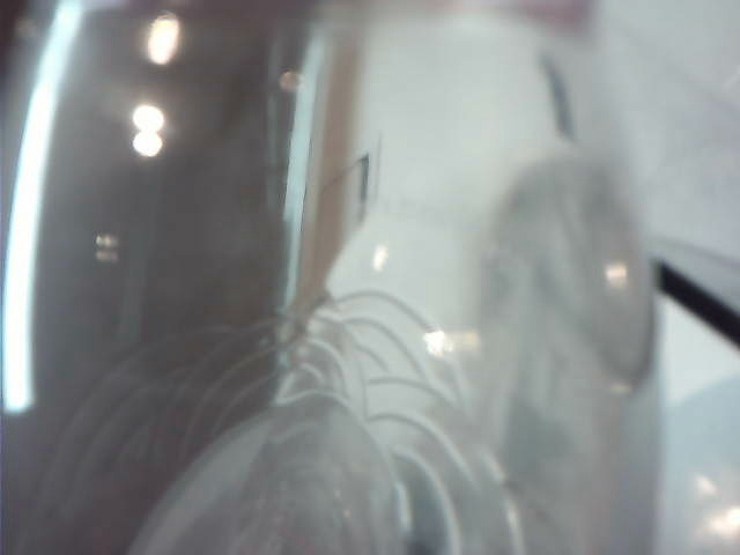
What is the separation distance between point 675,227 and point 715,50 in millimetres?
54

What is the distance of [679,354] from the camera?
0.151 metres

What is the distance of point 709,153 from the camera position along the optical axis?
0.153 metres

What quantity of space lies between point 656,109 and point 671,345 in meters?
0.077

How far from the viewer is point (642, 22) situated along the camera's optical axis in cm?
18.2

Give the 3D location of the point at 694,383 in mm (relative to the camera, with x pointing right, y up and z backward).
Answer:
(87, -29, -146)

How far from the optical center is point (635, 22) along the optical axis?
185 millimetres

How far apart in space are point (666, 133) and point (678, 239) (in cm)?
3.5

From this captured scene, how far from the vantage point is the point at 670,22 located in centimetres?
17.2

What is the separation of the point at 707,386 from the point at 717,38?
102 millimetres

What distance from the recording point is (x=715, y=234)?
148 mm

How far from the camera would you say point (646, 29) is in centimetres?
18.0

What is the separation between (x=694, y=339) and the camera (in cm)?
14.8

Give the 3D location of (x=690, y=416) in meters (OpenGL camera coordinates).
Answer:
(0.086, -0.038, -0.145)

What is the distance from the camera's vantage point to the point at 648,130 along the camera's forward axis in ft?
0.568

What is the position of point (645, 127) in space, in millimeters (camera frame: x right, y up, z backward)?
(88, 50, -174)
